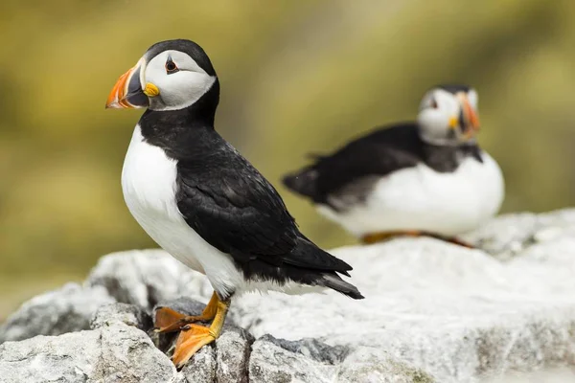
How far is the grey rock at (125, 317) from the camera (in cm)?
607.0
